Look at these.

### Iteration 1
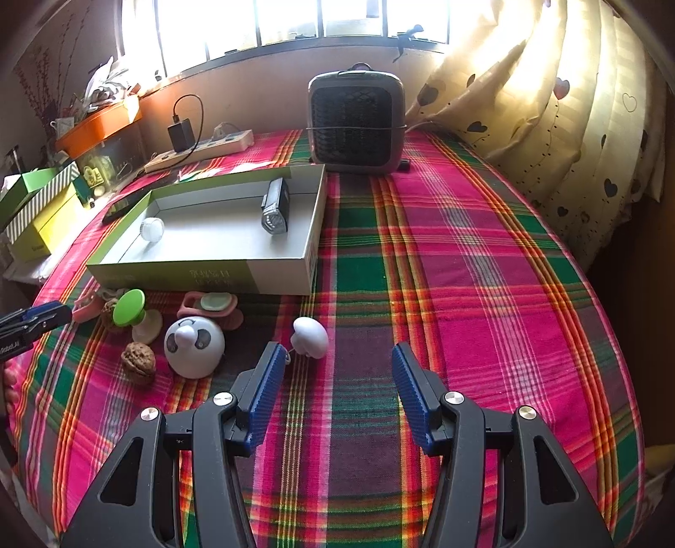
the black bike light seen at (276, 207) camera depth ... 0.211 m
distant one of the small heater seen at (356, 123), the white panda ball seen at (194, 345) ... the small heater
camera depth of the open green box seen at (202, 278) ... 0.173 m

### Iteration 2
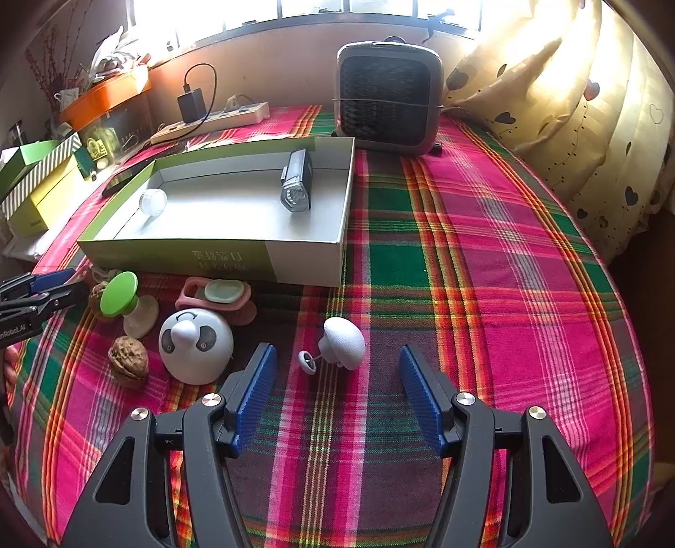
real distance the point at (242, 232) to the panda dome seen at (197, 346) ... 0.101 m

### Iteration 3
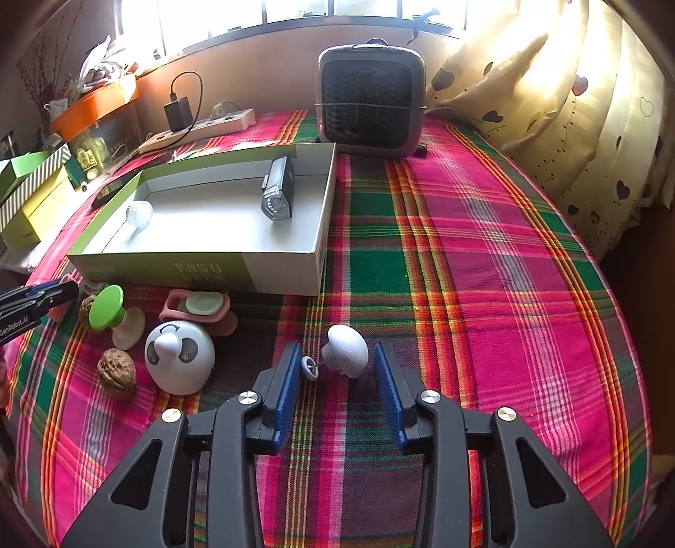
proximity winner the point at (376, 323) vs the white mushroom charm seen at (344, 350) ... the white mushroom charm seen at (344, 350)
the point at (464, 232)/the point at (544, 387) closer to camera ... the point at (544, 387)
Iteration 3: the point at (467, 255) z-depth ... 0.170 m
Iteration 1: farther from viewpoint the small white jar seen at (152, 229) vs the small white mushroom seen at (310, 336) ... the small white jar
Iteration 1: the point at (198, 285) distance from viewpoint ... 0.179 m
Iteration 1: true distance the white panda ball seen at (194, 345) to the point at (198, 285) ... 0.059 m
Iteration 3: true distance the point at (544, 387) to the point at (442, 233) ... 0.131 m
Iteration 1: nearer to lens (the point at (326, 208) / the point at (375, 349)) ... the point at (375, 349)
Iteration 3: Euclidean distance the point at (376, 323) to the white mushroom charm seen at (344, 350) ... 0.038 m
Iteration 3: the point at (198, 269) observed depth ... 0.138 m
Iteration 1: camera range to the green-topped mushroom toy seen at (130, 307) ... 0.144 m
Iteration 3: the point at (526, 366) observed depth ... 0.115 m
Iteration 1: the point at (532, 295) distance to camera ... 0.168 m
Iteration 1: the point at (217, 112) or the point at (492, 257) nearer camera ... the point at (492, 257)
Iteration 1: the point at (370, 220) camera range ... 0.241 m
